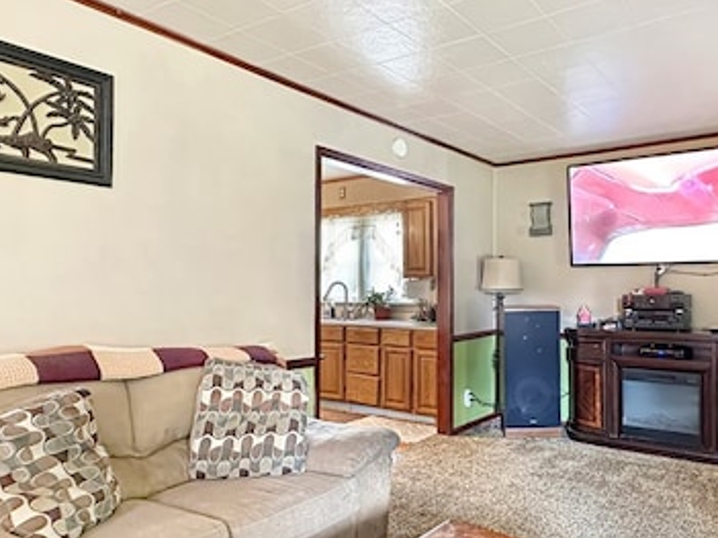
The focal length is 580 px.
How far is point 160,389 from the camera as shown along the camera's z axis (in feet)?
8.04

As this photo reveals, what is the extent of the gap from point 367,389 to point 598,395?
2.23 metres

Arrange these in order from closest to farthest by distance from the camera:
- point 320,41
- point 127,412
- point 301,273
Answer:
point 127,412 → point 320,41 → point 301,273

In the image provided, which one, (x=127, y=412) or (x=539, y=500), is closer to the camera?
(x=127, y=412)

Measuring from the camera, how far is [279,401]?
248 cm

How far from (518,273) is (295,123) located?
243 cm

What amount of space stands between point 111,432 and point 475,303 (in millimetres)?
3401

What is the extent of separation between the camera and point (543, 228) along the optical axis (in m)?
5.03

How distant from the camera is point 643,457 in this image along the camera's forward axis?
12.6 ft

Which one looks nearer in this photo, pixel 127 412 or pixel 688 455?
pixel 127 412

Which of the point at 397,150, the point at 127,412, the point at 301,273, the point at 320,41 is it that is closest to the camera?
the point at 127,412

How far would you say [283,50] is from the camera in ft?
9.98

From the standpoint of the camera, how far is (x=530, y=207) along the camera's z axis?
5119 millimetres

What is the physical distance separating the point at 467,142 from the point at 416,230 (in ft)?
4.10

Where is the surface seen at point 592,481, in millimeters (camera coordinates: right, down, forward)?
(1438, 1307, 3352)

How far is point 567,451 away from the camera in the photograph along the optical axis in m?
4.04

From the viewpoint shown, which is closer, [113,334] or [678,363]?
[113,334]

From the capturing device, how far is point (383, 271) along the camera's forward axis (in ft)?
20.4

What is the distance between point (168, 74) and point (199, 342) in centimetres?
128

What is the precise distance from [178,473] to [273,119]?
1.97m

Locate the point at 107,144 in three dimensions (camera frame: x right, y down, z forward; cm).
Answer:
(-104, -52, 270)

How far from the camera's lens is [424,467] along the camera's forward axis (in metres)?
3.81

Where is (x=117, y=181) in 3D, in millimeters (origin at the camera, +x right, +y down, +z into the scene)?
(-1017, -373, 2741)
